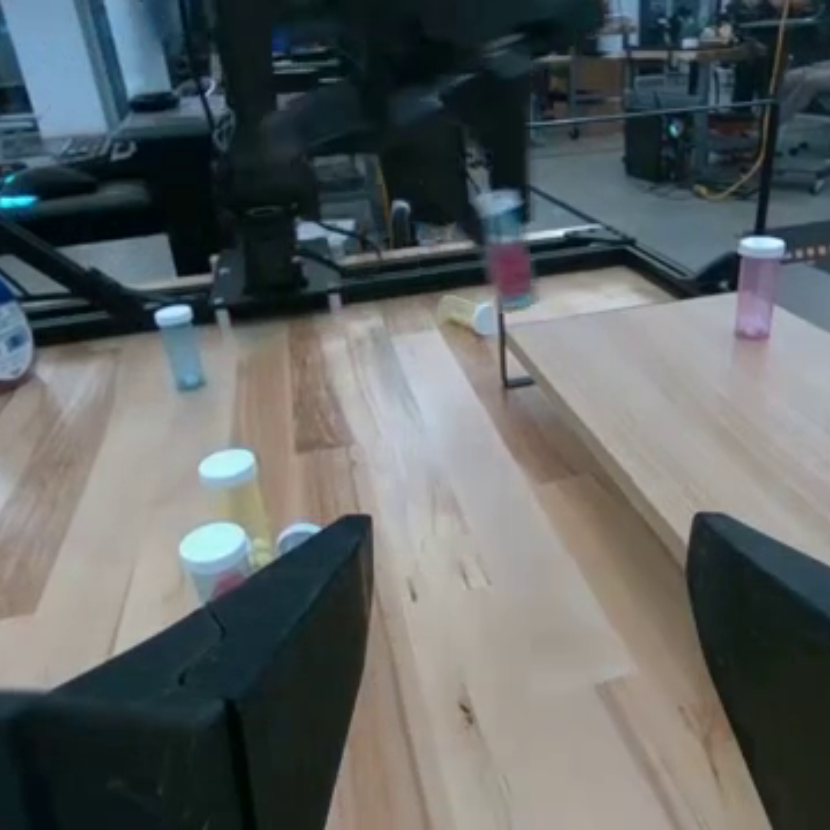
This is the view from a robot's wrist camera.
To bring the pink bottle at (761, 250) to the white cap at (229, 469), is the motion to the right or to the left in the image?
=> left
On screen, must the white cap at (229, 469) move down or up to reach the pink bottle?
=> up
